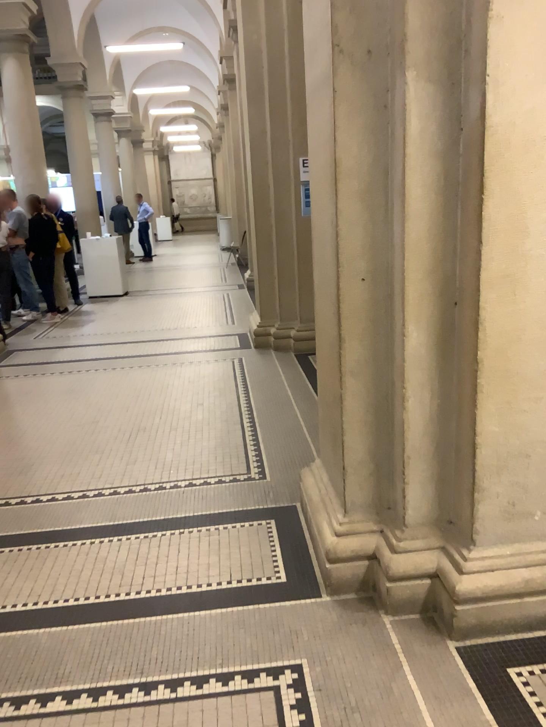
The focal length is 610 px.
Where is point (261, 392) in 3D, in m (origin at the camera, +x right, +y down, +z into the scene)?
(-0.10, 0.24, 4.77)

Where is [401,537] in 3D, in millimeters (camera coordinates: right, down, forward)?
(466, 645, 2234)

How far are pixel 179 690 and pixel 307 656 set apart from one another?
0.42m

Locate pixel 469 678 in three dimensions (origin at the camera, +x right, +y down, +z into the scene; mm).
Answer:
(604, 983, 1881)

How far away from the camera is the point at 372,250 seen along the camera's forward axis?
211cm

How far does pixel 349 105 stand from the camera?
77.7 inches

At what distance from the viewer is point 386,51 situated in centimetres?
192

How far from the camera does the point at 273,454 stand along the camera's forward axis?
3.59m

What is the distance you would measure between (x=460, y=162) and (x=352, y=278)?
19.8 inches

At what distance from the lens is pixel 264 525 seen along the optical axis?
9.27ft

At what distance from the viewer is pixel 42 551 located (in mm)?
2730

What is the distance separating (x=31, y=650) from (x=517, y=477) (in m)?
1.77

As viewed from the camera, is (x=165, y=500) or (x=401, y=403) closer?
(x=401, y=403)

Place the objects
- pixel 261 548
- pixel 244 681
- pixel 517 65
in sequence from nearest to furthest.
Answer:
pixel 517 65 < pixel 244 681 < pixel 261 548

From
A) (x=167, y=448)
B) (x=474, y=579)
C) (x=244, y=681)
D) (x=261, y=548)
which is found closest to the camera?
(x=244, y=681)

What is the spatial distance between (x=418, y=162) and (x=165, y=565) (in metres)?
1.86

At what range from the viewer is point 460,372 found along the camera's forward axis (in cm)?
200

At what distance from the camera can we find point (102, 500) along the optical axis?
3.19 meters

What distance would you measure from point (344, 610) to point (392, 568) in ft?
0.79

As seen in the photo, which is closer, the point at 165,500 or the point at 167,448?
the point at 165,500

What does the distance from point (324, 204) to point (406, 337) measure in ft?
1.85

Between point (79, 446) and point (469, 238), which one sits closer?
point (469, 238)

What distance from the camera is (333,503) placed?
2459 mm
